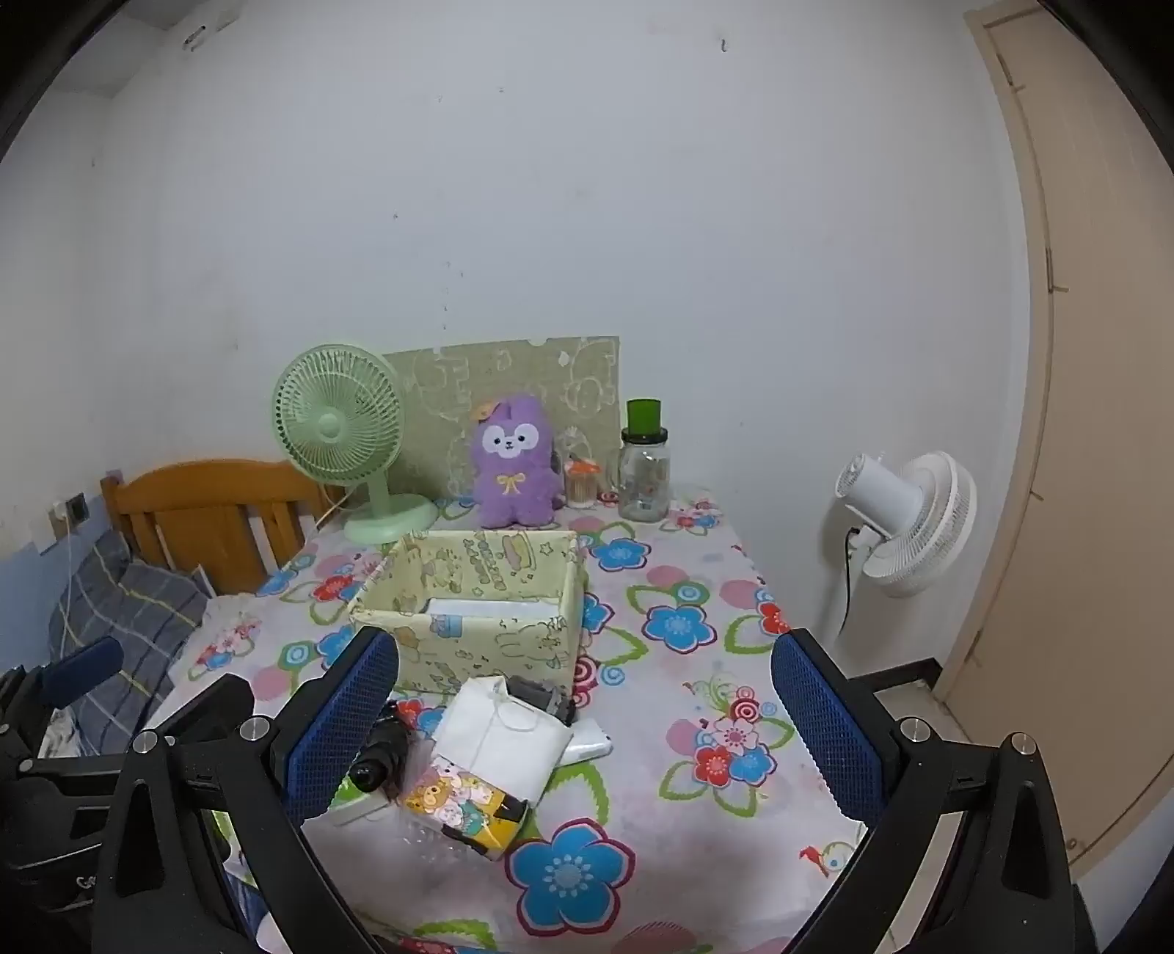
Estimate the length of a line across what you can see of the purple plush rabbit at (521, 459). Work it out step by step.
True size ~ 12.7 cm
Endpoints: (473, 463), (551, 458)
Size in pixels = sqrt((551 - 473)**2 + (463 - 458)**2) = 78 px
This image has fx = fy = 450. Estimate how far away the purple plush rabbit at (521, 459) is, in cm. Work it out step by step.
Depth = focal length * true size / size in pixels = 450 * 12.7 / 78 = 73.3 cm
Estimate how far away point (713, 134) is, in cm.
57.2
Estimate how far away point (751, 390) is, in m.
0.766
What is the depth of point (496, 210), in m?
0.639
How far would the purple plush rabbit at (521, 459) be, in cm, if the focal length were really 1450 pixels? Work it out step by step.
Depth = focal length * true size / size in pixels = 1450 * 12.7 / 78 = 236.1 cm
